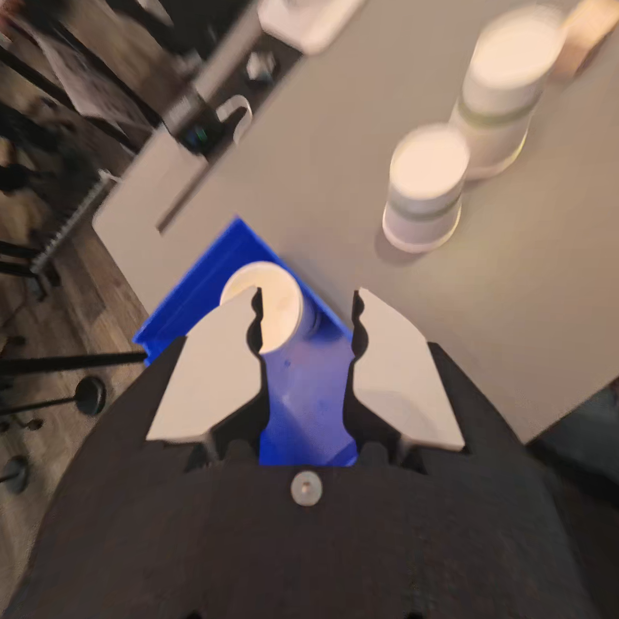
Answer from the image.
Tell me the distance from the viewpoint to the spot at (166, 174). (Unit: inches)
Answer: The spot at (166, 174) sits about 19.4 inches away.
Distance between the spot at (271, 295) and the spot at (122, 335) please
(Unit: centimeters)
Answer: 169.1 centimeters or so.
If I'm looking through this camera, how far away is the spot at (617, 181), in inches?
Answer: 10.5 inches, roughly.
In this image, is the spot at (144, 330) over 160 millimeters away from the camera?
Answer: Yep
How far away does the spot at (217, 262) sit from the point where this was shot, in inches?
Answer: I'd say 12.9 inches.
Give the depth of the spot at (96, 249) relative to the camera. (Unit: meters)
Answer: Looks like 1.709 meters.
